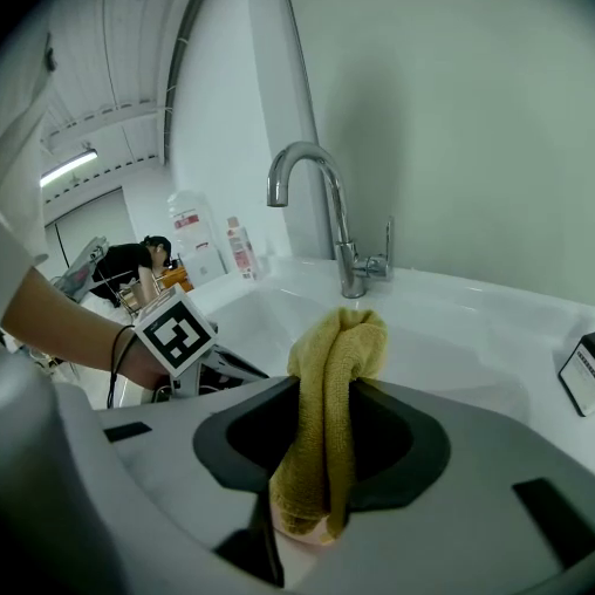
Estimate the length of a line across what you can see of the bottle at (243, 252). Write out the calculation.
Actual size ≈ 19.5 cm
Opposite edges: (230, 218), (253, 279)
Apparent size = √((253 - 230)² + (279 - 218)²) = 65 px
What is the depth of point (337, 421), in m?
0.083
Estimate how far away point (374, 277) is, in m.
0.283
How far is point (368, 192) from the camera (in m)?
0.419
